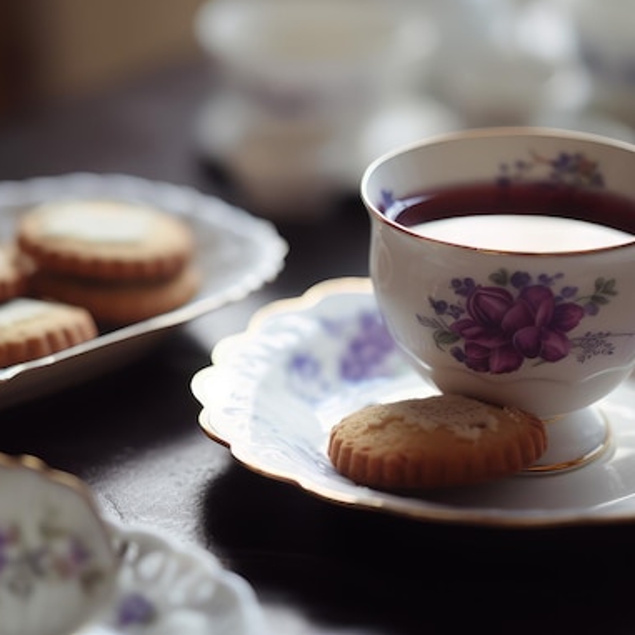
Q1. Work out how long the shortbread cookie located at column 434, row 442 is. A rough figure will do.
A1. About 2 inches

Q2. How far back from the lens is the dark red tea? A rough figure will do.
A2. About 22 inches

Q3. Find the distance between the teacup located at column 537, row 269 and the camera. A rough figure will do.
A3. About 20 inches

